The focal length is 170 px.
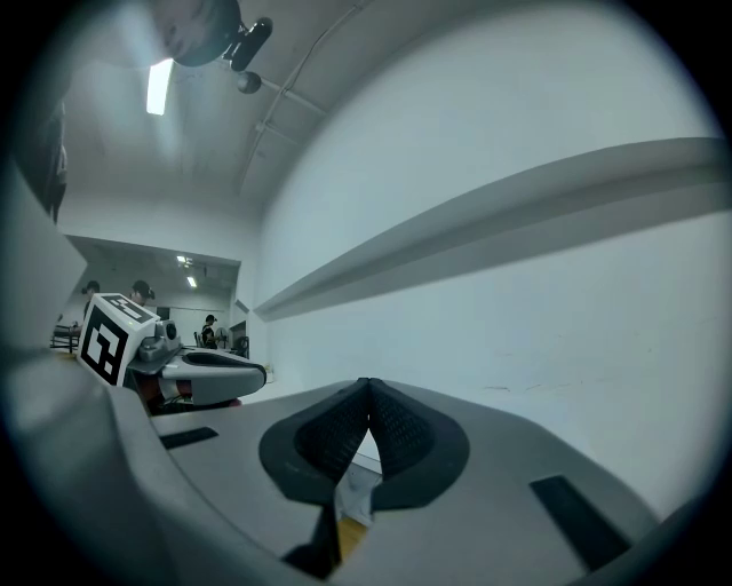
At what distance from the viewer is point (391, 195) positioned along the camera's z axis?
0.51 metres

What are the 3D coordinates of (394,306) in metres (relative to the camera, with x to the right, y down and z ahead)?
(0.095, 0.057, 0.661)

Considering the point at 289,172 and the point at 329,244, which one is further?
the point at 289,172

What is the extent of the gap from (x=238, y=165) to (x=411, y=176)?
2441 mm

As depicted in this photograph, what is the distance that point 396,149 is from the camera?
515 millimetres

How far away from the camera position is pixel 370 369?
2.309 feet

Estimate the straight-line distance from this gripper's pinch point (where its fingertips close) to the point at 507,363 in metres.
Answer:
0.48

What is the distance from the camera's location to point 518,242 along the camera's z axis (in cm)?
37.7

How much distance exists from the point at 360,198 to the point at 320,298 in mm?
641

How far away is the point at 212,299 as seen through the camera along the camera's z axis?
328.5 centimetres

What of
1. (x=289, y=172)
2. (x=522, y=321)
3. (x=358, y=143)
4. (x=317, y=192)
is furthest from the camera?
(x=289, y=172)

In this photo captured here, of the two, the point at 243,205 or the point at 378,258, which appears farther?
the point at 243,205

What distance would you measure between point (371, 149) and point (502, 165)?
0.55 m

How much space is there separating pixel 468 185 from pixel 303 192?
1.13 meters

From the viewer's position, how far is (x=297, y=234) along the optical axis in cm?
102.8

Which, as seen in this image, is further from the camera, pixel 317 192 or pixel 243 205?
pixel 243 205

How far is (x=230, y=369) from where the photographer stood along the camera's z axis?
5.52 inches

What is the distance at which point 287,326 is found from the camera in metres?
1.40

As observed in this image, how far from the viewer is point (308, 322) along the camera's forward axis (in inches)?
44.72

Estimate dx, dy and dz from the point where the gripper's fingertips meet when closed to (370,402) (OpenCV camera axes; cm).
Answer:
(0.7, 1.8, -0.6)

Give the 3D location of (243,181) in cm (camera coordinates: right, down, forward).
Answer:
(-168.1, -146.7, 177.1)

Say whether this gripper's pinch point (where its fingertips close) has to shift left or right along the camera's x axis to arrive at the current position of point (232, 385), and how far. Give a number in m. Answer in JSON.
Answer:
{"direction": "left", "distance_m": 0.126}

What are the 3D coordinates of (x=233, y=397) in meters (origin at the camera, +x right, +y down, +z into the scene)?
(-0.134, 0.106, 0.130)

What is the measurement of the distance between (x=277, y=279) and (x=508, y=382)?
141.9 centimetres

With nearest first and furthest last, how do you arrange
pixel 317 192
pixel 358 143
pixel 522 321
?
pixel 522 321
pixel 358 143
pixel 317 192

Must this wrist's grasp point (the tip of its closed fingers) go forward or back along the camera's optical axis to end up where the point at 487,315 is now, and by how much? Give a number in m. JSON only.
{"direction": "forward", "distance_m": 0.318}

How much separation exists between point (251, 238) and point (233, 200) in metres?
0.65
